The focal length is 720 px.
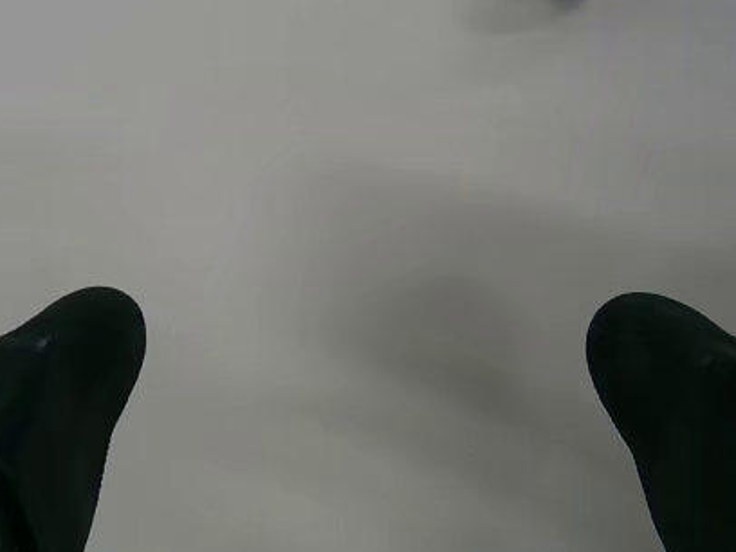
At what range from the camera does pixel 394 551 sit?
0.108 meters

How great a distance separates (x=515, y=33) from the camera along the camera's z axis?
179mm

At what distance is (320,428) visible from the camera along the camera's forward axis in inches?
4.96

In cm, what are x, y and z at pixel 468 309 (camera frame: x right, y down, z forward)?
(1.9, 0.6, 13.7)

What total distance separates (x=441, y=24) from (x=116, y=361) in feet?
0.438

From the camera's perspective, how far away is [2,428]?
63mm

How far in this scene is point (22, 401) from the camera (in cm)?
6.6

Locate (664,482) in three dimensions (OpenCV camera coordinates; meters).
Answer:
(0.035, 0.024, 0.085)

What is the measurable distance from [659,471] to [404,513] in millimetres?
42

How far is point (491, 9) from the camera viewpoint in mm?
185

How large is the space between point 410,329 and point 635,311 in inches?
1.95

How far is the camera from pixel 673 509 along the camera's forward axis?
3.26 inches

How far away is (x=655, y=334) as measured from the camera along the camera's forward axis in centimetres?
9.1

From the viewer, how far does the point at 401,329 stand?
0.454ft

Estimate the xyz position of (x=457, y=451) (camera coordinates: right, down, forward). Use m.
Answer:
(0.015, 0.029, 0.118)
